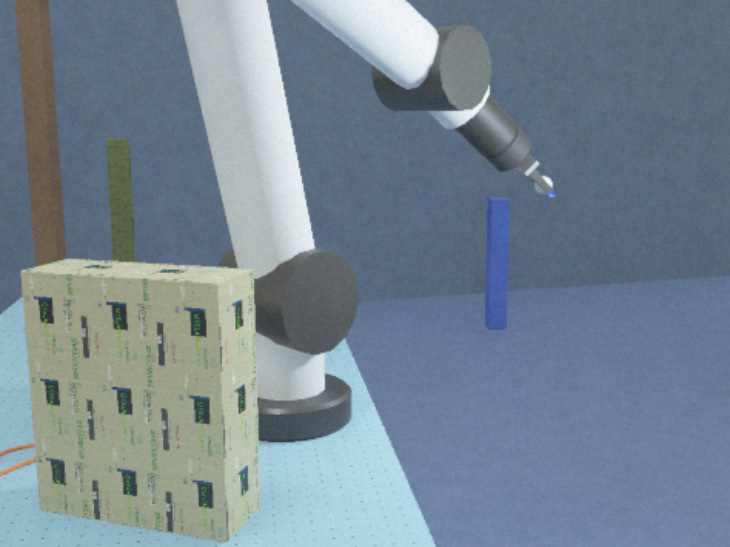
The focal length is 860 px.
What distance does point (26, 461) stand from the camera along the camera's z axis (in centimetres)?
79.8

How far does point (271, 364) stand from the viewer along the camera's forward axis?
86.6cm

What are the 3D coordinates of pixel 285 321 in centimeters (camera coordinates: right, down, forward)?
(-7.6, 4.6, 82.1)

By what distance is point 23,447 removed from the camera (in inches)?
32.88

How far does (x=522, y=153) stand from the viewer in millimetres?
1161

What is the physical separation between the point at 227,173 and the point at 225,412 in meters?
0.268

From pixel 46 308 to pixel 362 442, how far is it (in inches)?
13.32

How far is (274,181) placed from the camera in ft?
2.671

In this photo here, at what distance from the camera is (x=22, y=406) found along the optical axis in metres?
0.962

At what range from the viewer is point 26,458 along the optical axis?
81.5 cm

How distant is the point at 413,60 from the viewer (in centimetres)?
102.1

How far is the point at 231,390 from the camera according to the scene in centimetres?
64.7

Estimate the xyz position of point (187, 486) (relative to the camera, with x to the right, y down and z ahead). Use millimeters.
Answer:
(-137, 163, 656)

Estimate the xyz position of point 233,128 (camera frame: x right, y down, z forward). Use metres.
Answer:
(-0.122, -0.134, 0.793)

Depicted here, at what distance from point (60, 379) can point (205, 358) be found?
0.439ft
